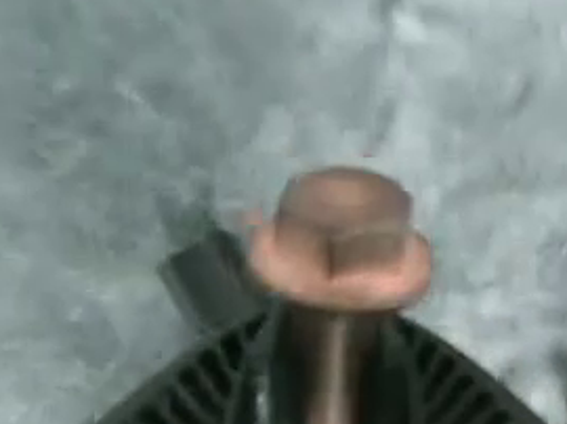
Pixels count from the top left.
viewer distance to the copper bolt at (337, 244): 110 millimetres
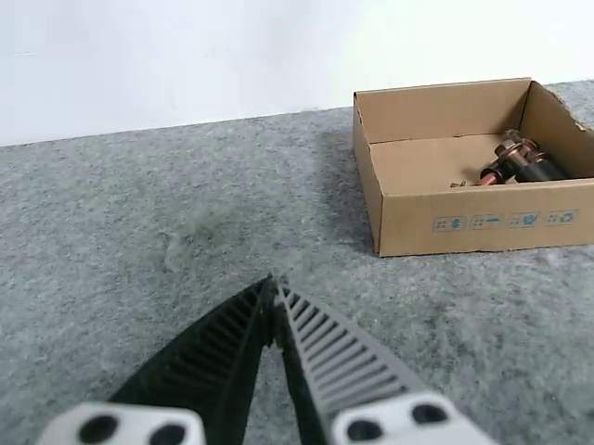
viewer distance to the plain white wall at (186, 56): 406 millimetres
